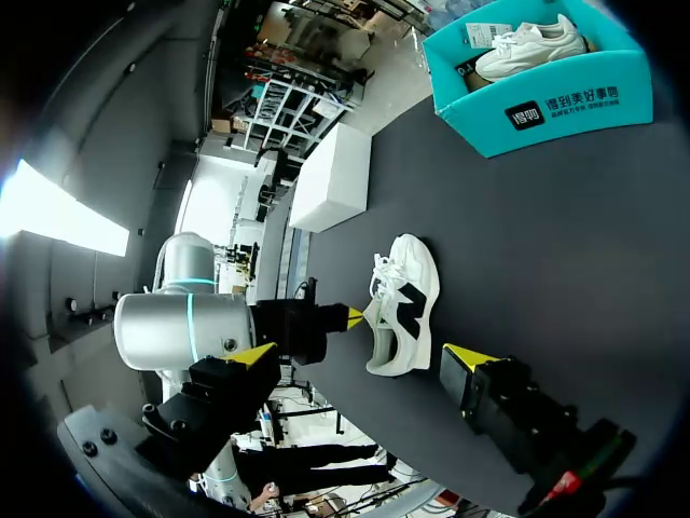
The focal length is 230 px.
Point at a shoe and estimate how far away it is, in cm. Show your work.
Pixel: (403, 288)
Endpoints: (372, 302), (430, 309)
Span in the image = √((430 − 372)² + (309 − 302)²) = 58 px
Physical span ≈ 11.3 cm
Distance = focal length × physical span ÷ span in the image = 230 × 11.3 ÷ 58 = 44.8 cm
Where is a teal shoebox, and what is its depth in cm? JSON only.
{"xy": [485, 118], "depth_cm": 25.3}
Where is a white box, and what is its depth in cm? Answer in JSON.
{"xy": [334, 175], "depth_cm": 63.5}
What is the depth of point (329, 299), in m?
0.829
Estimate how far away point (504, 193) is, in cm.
32.8
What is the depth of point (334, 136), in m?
0.658
